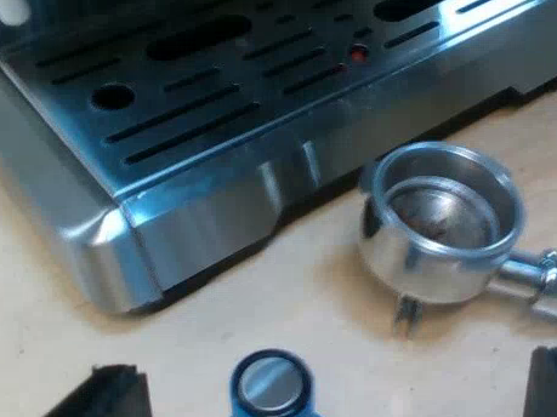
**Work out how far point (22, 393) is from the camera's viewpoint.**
It's roughly 29.2 cm from the lens.

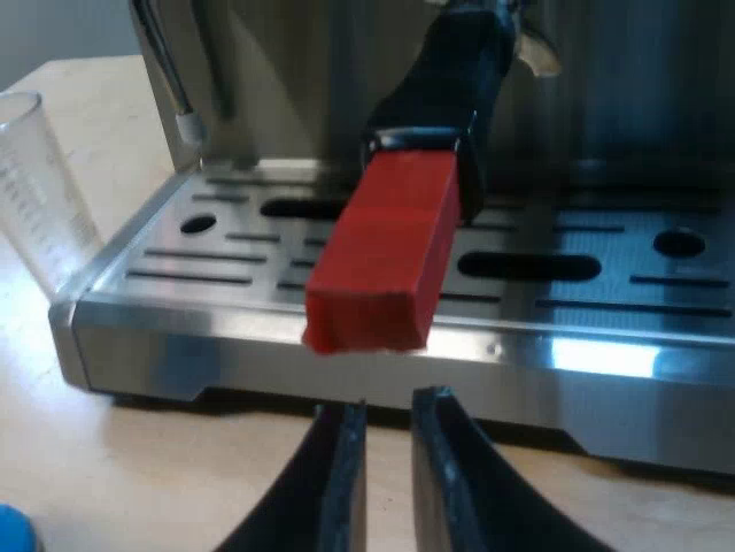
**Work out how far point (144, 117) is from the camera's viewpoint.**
It's roughly 62.2 cm from the lens.

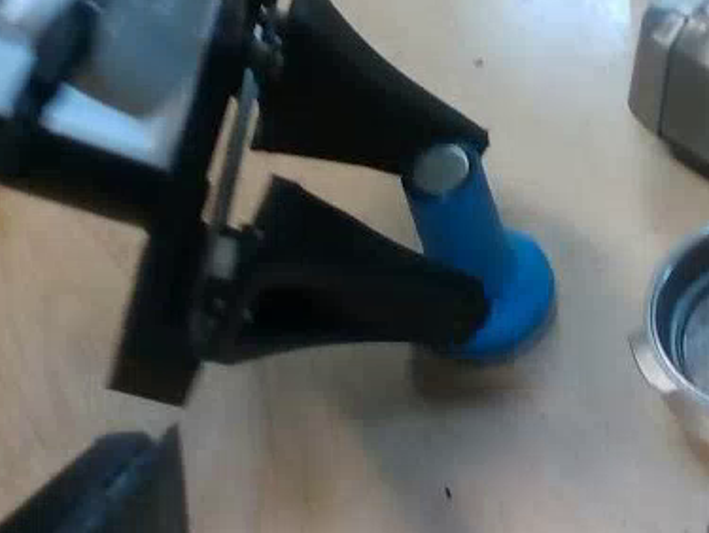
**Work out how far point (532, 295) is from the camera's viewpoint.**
It's roughly 37.9 cm from the lens.

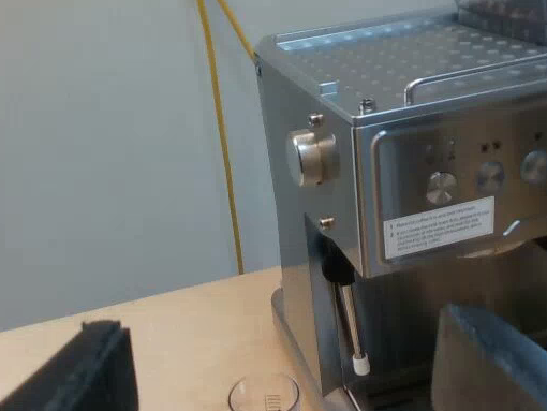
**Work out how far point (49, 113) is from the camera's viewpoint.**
It's roughly 129.2 cm from the lens.

